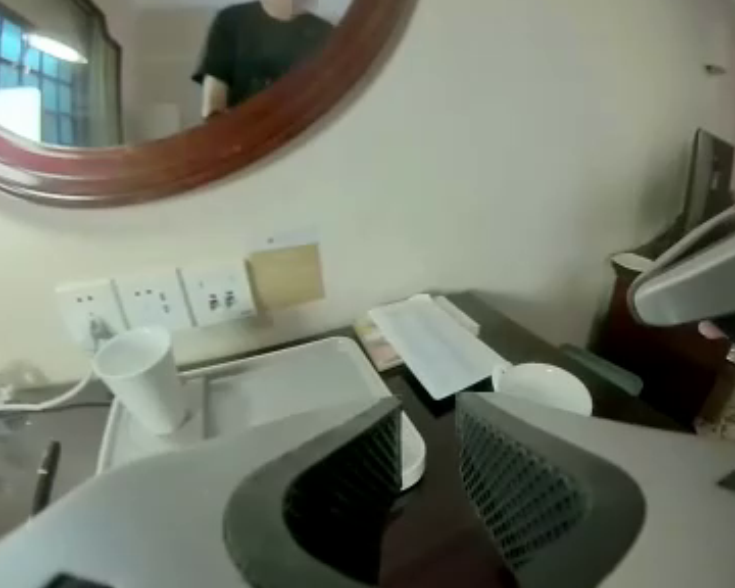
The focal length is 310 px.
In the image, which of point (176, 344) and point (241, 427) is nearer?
point (241, 427)

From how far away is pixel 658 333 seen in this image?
736 millimetres

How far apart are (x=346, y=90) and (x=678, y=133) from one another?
1481mm

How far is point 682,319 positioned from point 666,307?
0.010 metres

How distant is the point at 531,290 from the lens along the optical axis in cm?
71.3

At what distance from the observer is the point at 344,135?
0.411 metres

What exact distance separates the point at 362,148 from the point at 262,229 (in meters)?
0.188

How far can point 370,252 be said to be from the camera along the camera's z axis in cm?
50.4

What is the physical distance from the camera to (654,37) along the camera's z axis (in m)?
0.522

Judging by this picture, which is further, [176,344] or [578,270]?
[578,270]

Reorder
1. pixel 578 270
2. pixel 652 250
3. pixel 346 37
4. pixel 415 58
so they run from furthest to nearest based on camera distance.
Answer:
pixel 652 250 → pixel 578 270 → pixel 415 58 → pixel 346 37

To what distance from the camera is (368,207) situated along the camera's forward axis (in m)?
0.471

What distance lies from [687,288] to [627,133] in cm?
96.4

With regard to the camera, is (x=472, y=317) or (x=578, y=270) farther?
(x=578, y=270)

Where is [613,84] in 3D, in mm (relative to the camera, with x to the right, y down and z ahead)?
(659, -562, 544)

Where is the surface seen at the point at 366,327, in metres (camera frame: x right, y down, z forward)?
(-0.002, 0.053, 0.491)

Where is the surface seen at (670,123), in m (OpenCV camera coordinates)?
(1.193, -0.648, 0.730)

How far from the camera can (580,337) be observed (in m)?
0.943

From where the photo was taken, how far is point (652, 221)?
0.894 m

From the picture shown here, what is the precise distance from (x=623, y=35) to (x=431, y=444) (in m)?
1.103

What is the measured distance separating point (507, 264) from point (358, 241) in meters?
0.358

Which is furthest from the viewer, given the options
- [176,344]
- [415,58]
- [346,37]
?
[176,344]

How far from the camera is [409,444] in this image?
30.4 cm
